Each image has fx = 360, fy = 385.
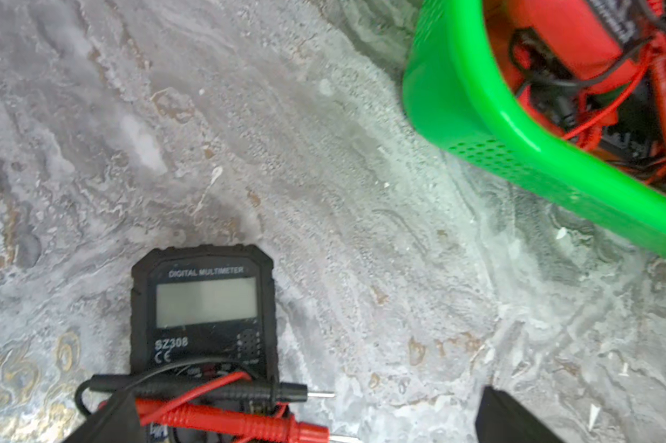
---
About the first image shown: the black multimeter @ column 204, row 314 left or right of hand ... left
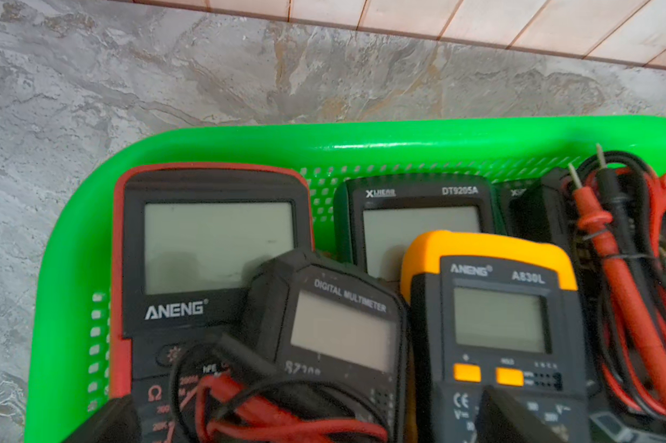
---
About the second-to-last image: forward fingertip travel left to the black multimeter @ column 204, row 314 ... 0.06 m
